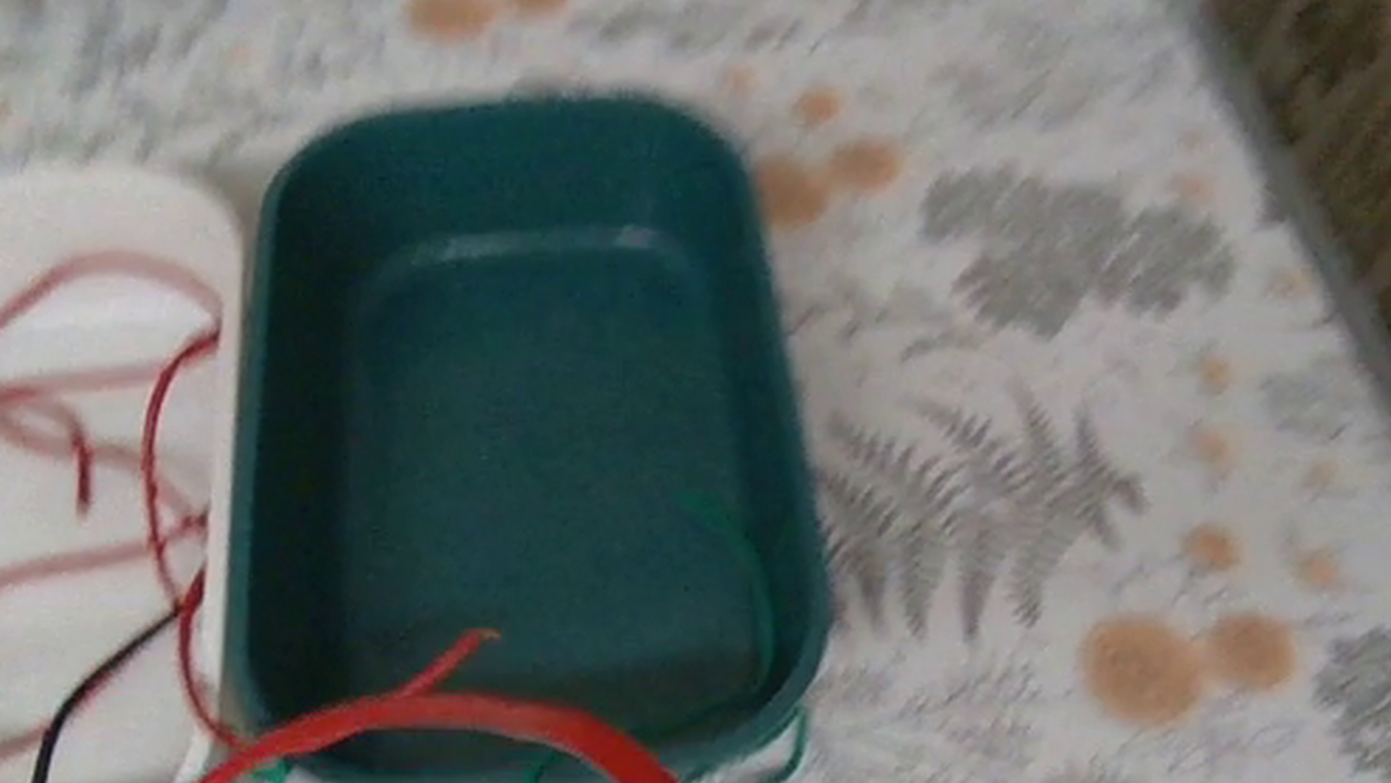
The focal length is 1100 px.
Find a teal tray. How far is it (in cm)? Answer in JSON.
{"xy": [530, 133], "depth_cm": 39.4}
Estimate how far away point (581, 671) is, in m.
0.36
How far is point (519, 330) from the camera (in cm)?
41.6
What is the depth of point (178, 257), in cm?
39.2
